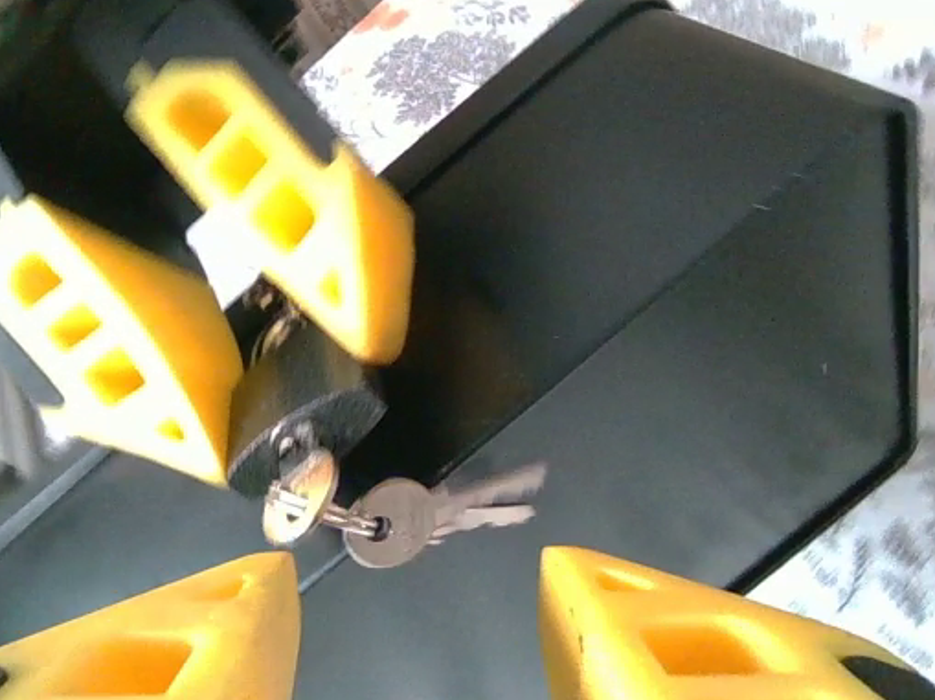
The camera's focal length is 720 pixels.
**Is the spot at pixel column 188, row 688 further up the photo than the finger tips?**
no

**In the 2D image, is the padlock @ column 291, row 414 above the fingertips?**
yes

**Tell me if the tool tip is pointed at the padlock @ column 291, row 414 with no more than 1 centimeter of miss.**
no

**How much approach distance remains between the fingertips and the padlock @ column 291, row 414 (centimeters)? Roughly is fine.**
3 centimeters

